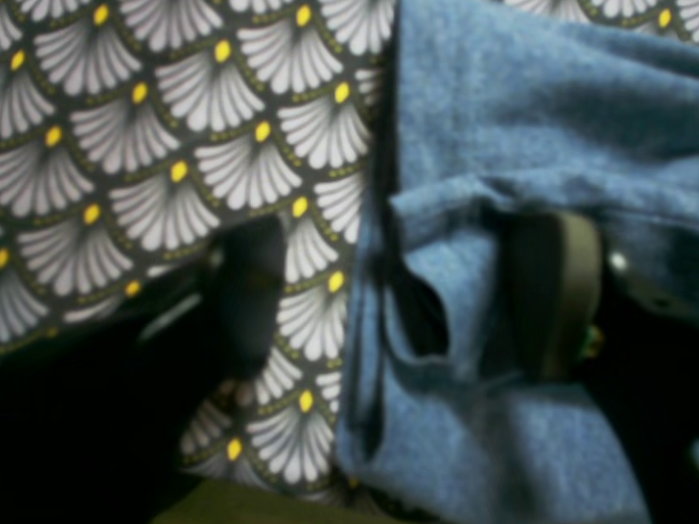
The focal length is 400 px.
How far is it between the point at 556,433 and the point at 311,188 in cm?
10.0

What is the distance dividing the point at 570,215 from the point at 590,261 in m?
0.01

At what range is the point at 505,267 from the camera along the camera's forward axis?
98 mm

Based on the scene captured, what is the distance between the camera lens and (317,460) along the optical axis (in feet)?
0.43

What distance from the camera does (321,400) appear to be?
13.1 cm

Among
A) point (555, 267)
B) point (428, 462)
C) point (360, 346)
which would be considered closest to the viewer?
point (555, 267)

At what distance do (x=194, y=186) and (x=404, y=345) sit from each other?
83 mm

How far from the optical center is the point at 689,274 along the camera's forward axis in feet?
0.32

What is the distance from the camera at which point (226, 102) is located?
13.4 centimetres

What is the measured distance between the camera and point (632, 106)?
9.8cm

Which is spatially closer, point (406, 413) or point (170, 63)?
point (406, 413)

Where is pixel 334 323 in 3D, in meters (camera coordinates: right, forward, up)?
(-0.004, 0.132, -0.020)

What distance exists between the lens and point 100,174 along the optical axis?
13.4 centimetres

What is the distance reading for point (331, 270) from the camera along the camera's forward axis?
0.13 meters

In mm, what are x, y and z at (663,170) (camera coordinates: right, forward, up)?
(88, 102, 26)

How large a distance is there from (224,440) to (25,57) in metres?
0.13

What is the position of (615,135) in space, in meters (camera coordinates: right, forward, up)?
(0.073, 0.102, 0.035)

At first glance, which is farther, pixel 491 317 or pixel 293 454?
pixel 293 454

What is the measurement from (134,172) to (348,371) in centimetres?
9.1

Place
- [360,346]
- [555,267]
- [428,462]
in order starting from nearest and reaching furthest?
[555,267] < [428,462] < [360,346]

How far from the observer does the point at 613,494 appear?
9.2 cm

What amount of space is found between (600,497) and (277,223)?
0.346 feet
